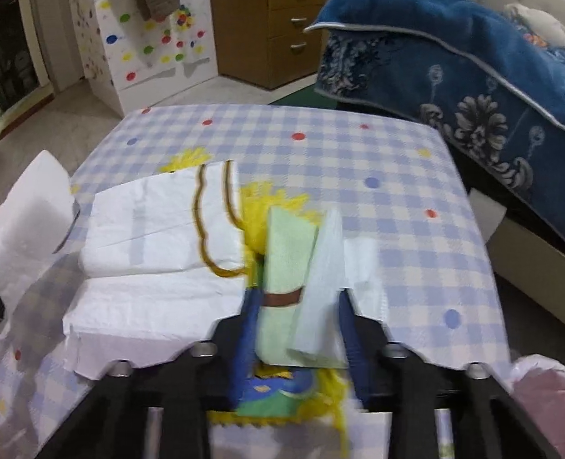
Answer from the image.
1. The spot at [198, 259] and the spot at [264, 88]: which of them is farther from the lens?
spot at [264, 88]
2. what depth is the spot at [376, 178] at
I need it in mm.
248
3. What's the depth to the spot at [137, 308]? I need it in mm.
135
